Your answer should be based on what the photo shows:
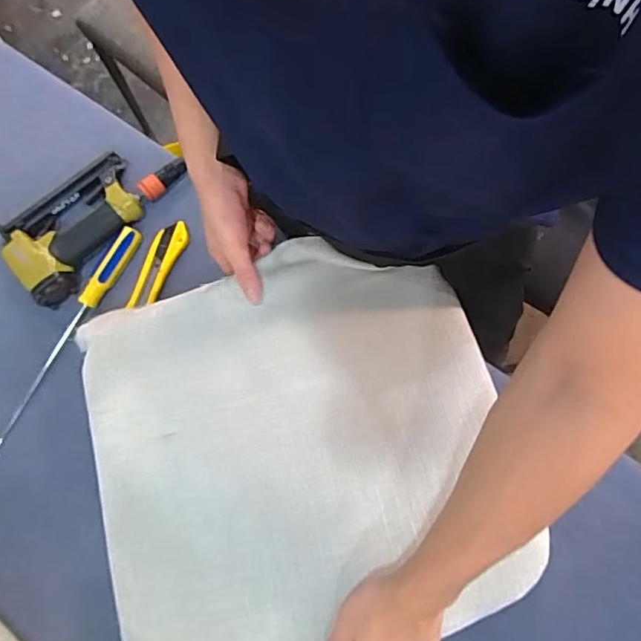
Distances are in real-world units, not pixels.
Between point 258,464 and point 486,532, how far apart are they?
0.273 metres

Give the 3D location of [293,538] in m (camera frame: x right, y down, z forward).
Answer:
(-0.024, 0.218, 0.537)

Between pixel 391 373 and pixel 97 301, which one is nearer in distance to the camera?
pixel 391 373

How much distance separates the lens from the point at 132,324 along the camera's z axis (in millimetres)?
636

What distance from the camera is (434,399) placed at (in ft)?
1.843

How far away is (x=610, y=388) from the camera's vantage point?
0.268 meters

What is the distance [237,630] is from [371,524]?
0.158 meters

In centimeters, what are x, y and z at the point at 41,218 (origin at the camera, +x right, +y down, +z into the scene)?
(-36.7, -13.7, 74.4)

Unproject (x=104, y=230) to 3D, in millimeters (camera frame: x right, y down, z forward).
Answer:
(-283, -121, 734)

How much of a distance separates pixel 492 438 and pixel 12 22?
2.292 m

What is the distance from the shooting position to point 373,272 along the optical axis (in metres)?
0.607

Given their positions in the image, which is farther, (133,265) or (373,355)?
(133,265)

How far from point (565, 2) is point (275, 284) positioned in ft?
1.522

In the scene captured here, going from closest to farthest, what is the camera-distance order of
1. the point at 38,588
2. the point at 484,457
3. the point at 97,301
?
the point at 484,457, the point at 38,588, the point at 97,301

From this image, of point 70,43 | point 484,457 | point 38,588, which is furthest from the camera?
point 70,43

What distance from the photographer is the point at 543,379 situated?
30.7 cm

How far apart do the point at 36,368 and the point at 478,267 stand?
558mm

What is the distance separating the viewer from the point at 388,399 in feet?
1.861

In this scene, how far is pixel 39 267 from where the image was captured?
0.704 meters

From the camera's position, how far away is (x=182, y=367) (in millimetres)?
609

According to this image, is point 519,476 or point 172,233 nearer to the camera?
point 519,476

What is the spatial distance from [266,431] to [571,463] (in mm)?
346

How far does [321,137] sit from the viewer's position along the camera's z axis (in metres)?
0.312
